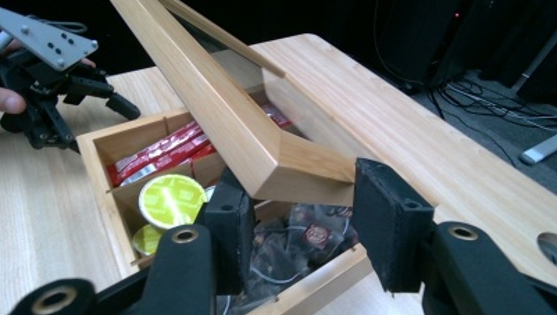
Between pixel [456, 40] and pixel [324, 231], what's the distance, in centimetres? 157 cm
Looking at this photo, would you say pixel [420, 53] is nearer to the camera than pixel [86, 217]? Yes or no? no
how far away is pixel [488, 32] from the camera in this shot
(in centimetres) 162 cm
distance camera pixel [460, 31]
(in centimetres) 142 cm
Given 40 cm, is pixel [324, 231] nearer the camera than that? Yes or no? yes
